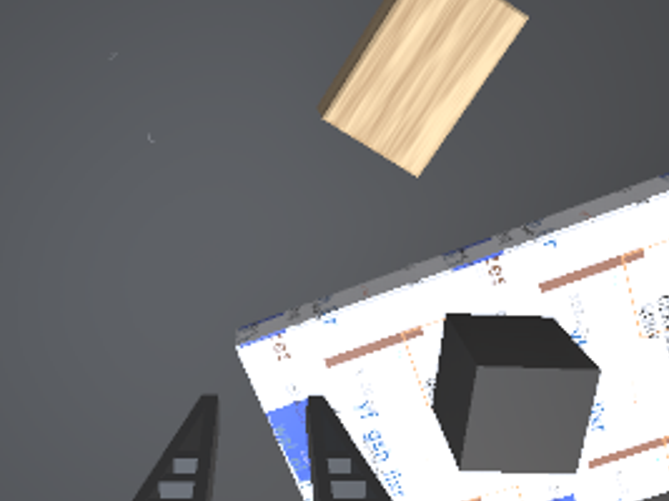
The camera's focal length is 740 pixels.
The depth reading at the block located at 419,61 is 0.24 m.
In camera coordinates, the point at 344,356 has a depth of 0.28 m.
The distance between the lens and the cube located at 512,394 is 0.25 m.
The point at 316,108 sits 0.26 m from the camera.
